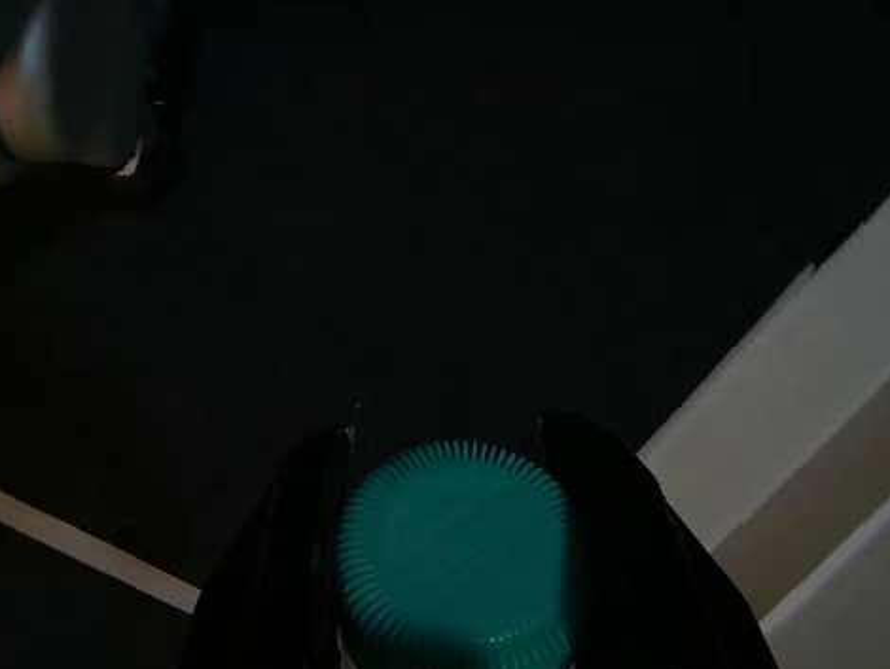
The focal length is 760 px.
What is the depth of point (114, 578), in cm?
65.8
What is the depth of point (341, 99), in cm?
53.2
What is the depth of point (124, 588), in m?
0.663
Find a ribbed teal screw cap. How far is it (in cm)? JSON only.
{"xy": [455, 569], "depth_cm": 8.0}
